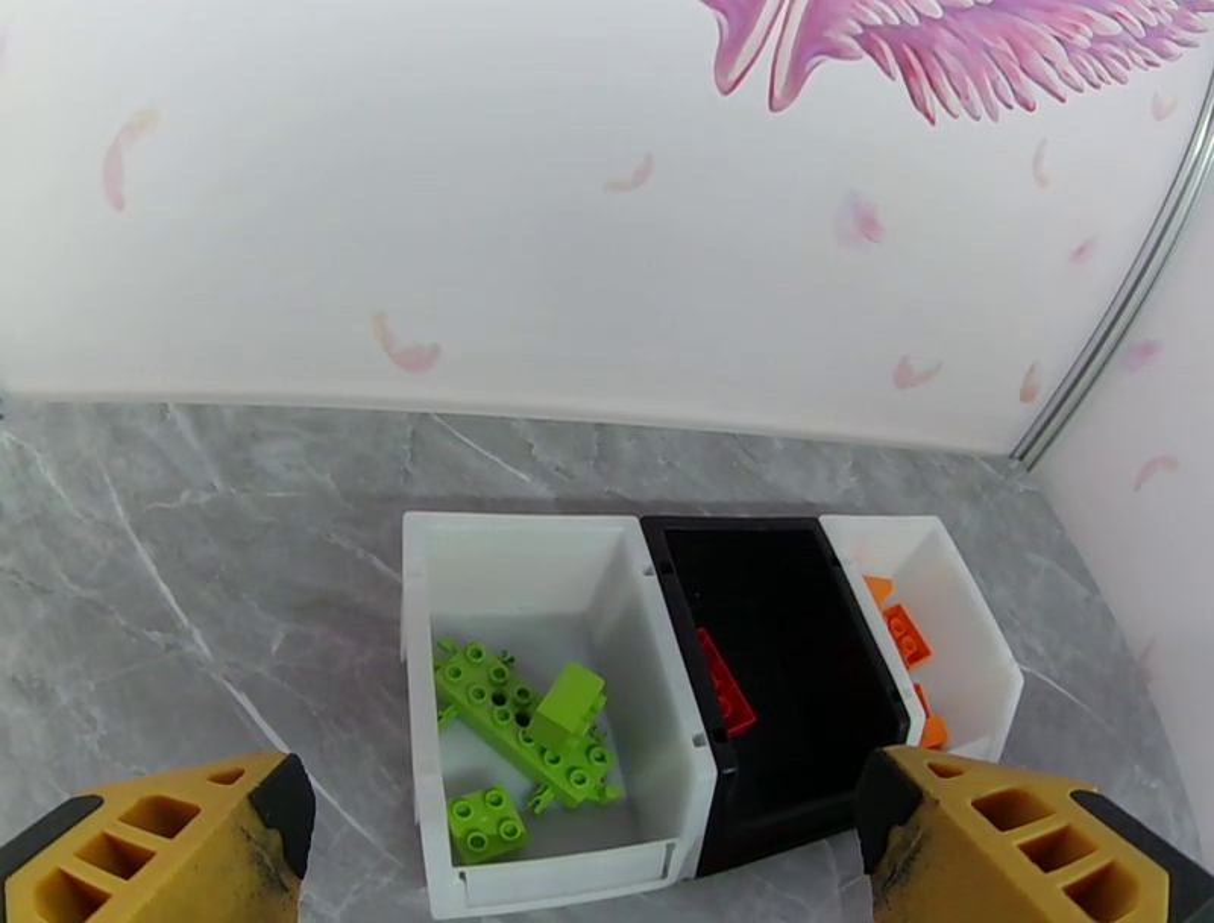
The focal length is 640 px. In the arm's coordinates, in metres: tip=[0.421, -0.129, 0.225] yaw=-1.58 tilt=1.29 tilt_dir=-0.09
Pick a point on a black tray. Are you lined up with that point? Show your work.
Black tray: pixel (789, 600)
Spot straight below the gripper: (474, 909)
Offset right in the picture ~ 0.177 m
Offset up in the picture ~ 0.187 m
Picture right, in the arm's axes = (cos(yaw), sin(yaw)) = (cos(-1.58), sin(-1.58)) = (-0.009, -1.000)
Picture up, in the arm's axes = (-sin(yaw), cos(yaw)) = (1.000, -0.009)
Move = offset right * picture right + offset up * picture up = 0.177 * (-0.009, -1.000) + 0.187 * (1.000, -0.009) = (0.185, -0.179) m
New position = tip + move = (0.421, -0.129) + (0.185, -0.179) = (0.606, -0.308) m
Distance to move = sqrt(0.185**2 + (-0.179)**2) = 0.257 m
Lined up (within 0.02 m)? 0.257 >= 0.02, so no
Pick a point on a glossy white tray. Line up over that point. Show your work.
Glossy white tray: pixel (516, 529)
Spot straight below the gripper: (474, 909)
Offset right in the picture ~ 0.001 m
Offset up in the picture ~ 0.175 m
Picture right, in the arm's axes = (cos(yaw), sin(yaw)) = (cos(-1.58), sin(-1.58)) = (-0.009, -1.000)
Picture up, in the arm's axes = (-sin(yaw), cos(yaw)) = (1.000, -0.009)
Move = offset right * picture right + offset up * picture up = 0.001 * (-0.009, -1.000) + 0.175 * (1.000, -0.009) = (0.175, -0.003) m
New position = tip + move = (0.421, -0.129) + (0.175, -0.003) = (0.596, -0.132) m
Distance to move = sqrt(0.175**2 + (-0.003)**2) = 0.175 m
Lined up before the move (within 0.02 m)? 0.175 >= 0.02, so no
